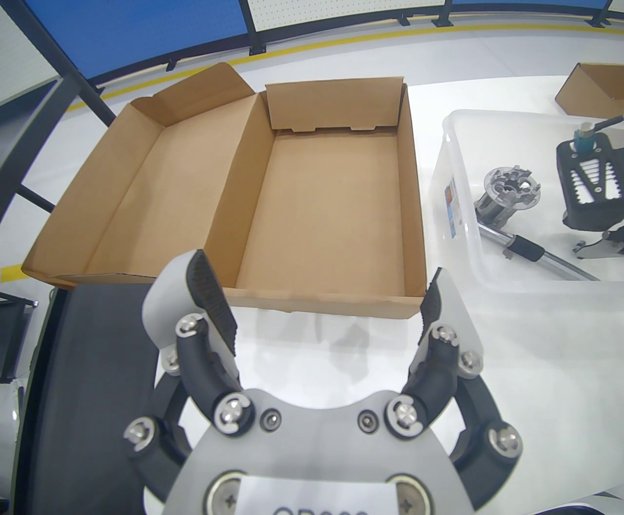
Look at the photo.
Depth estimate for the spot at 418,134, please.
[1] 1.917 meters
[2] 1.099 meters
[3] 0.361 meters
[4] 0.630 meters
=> 3
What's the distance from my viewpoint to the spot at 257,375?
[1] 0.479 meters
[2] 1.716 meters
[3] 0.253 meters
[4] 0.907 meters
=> 3
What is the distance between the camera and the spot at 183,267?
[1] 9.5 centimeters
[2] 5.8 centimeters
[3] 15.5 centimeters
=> 1
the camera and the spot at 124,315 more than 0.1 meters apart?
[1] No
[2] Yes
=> 2
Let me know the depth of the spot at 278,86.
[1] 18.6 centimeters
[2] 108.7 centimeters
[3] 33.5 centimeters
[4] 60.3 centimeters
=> 3
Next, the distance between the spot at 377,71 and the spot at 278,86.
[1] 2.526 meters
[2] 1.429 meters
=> 2
